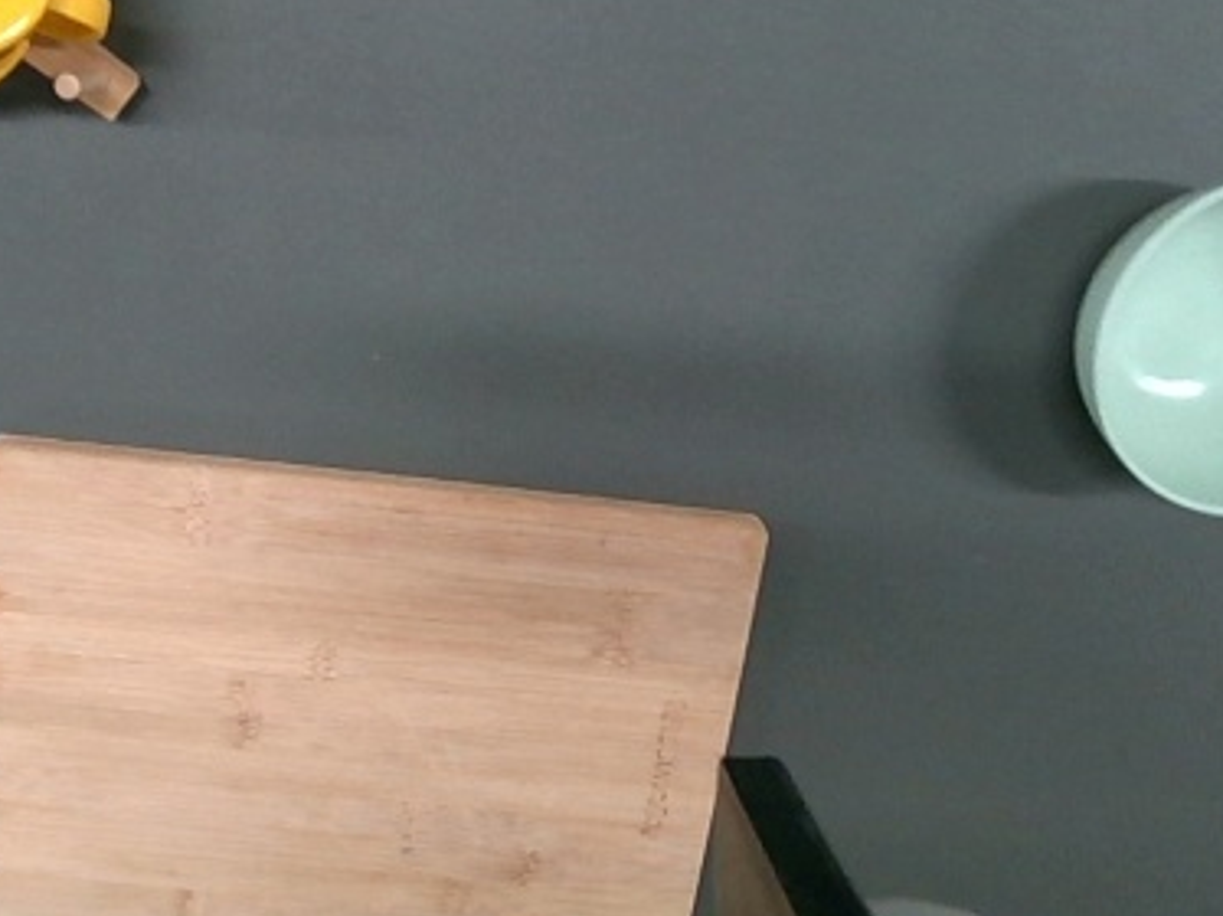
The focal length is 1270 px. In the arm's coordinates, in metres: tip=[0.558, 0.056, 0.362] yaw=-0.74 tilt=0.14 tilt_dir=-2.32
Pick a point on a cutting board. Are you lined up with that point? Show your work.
Cutting board: at (325, 718)
Going straight down, the gripper lands at: (406, 317)
Gap right in the picture ≈ -0.041 m
Gap up in the picture ≈ -0.177 m
Picture right, in the arm's axes = (cos(yaw), sin(yaw)) = (cos(-0.74), sin(-0.74)) = (0.738, -0.674)
Picture up, in the arm's axes = (-sin(yaw), cos(yaw)) = (0.674, 0.738)
Move = gap right · picture right + gap up · picture up = -0.041 · (0.738, -0.674) + (-0.177) · (0.674, 0.738) = (-0.150, -0.103) m
Goal = tip + move = (0.558, 0.056) + (-0.150, -0.103) = (0.408, -0.047) m
Length of the move = √((-0.150)² + (-0.103)²) = 0.182 m
Lined up (within 0.02 m)? 0.182 ≥ 0.02, so no
